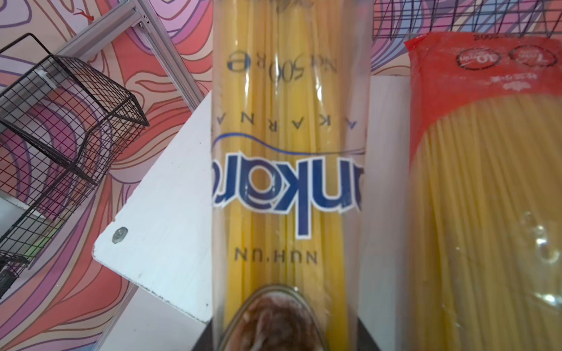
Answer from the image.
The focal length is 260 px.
The distance from pixel (179,63) to the red-ended packet at (504,215) is 653 mm.
Of the red-ended packet at (504,215) and pixel (201,337), the one in front from the camera's view is pixel (201,337).
Between pixel (428,179) and pixel (179,63), the greater distance from the camera belongs to pixel (179,63).
Along the depth axis, pixel (454,2) lies beyond pixel (395,152) by 149 mm.
In this image, pixel (483,102) is behind pixel (468,334) by roughly 48 mm.
